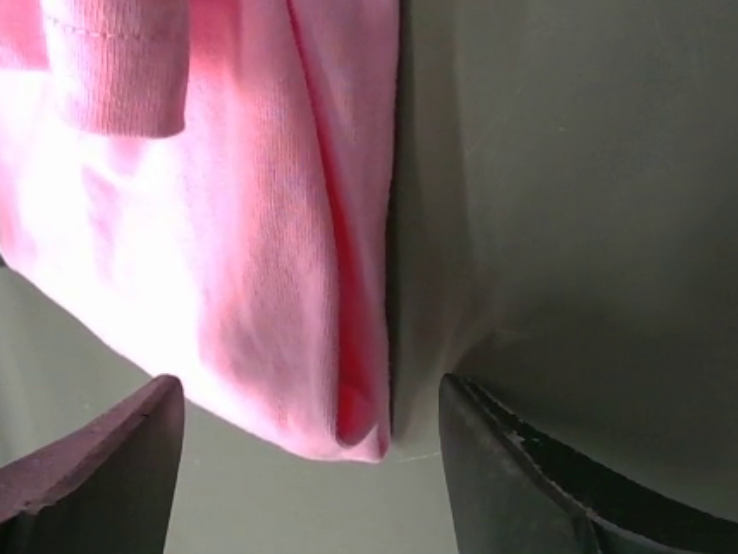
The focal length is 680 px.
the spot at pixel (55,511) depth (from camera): 74 mm
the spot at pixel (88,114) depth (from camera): 105 mm
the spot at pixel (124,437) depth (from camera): 100 mm
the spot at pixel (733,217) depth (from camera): 102 mm
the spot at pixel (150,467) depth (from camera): 115 mm
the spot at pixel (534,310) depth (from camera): 130 mm
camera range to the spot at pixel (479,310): 140 mm
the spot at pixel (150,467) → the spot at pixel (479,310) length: 71 mm
